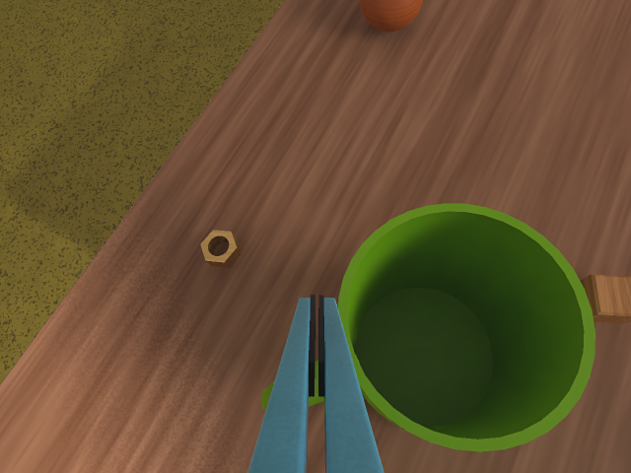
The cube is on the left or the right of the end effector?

right

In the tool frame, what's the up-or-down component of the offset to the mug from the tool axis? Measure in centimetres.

down: 6.6

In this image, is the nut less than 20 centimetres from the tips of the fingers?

Yes.

